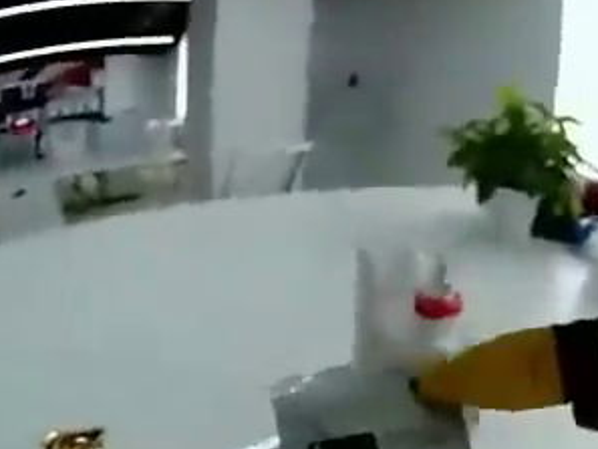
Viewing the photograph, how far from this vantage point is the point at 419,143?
295.1 centimetres

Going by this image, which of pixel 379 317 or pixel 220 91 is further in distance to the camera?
pixel 220 91

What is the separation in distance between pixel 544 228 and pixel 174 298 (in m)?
0.947

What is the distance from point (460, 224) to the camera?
3.564 ft

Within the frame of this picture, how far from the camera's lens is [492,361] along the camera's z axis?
0.128m

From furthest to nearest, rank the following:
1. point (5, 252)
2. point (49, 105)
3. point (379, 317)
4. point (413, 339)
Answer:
point (49, 105) → point (5, 252) → point (413, 339) → point (379, 317)

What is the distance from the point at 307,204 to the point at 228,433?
89.7cm

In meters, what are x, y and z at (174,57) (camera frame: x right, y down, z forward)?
(-1.584, -2.206, 5.034)

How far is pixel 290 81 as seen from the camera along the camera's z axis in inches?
113.48

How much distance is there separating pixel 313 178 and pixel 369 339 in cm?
359.3

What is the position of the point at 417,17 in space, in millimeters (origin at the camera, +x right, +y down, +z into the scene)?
(815, -1571, 2798)

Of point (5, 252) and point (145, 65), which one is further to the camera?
point (145, 65)

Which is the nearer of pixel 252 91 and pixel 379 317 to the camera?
pixel 379 317

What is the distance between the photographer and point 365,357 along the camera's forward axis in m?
0.292

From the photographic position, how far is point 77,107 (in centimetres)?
468.1

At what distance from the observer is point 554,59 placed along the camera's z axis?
208.6 centimetres

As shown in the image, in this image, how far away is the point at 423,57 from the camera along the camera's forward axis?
2.815m

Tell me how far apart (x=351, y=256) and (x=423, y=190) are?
33.42 inches

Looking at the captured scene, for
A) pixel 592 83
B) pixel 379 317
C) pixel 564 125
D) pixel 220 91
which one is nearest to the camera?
pixel 379 317

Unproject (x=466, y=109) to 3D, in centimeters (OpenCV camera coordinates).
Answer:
(107.5, -80.8, 262.5)

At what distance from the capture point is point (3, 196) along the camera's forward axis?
1.882m

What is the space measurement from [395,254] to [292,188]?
139.6cm

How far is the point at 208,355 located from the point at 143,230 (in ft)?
1.865
